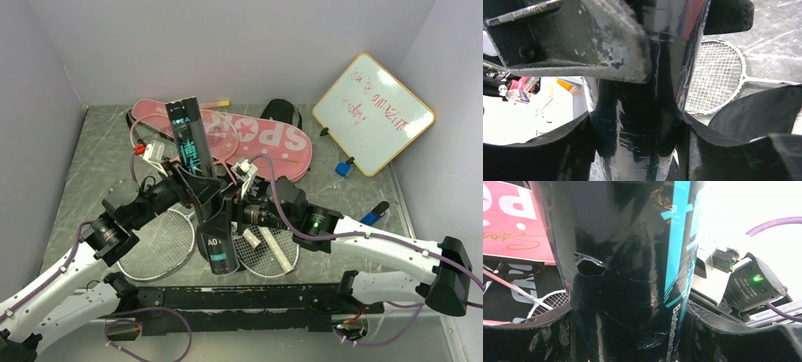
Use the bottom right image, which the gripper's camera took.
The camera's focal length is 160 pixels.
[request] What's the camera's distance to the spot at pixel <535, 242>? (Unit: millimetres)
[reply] Its depth is about 406 millimetres.
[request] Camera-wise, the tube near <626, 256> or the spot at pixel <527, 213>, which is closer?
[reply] Closer: the tube near <626, 256>
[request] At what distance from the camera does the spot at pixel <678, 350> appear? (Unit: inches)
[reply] It's 3.9 inches away.
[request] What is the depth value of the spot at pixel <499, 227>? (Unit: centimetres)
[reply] Looks like 36.6 centimetres.
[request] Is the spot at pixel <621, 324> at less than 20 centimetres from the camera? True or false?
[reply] true
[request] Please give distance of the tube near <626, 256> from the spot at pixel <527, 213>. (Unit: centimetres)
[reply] Best guess: 49.8 centimetres.
